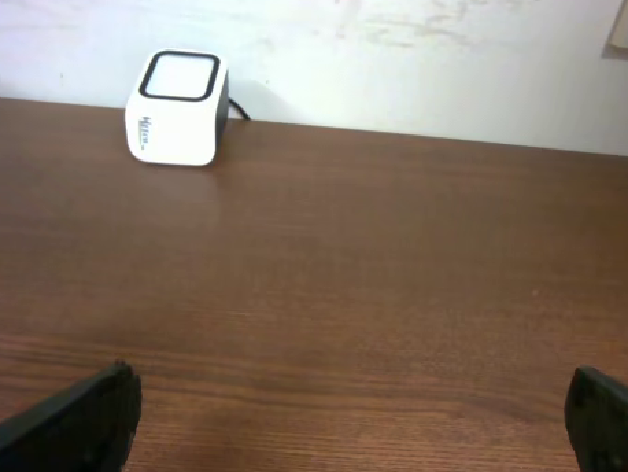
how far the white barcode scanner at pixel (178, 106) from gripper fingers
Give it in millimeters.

427 millimeters

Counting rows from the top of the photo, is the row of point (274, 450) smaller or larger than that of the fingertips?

larger

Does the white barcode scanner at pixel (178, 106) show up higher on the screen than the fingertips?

yes

